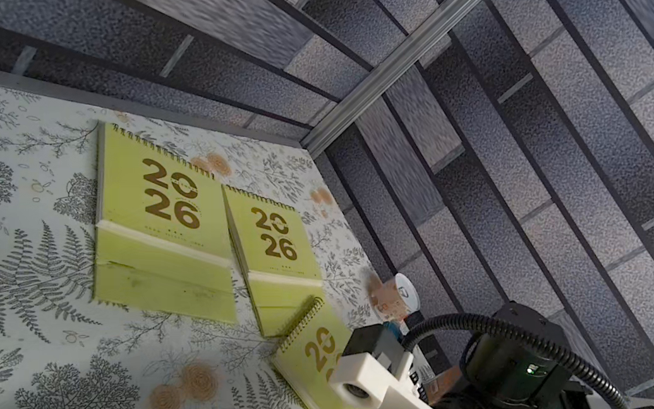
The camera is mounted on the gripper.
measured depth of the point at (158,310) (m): 0.450
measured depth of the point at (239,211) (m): 0.624
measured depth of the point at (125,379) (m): 0.385
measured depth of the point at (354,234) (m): 0.971
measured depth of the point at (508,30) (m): 0.809
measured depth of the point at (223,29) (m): 0.641
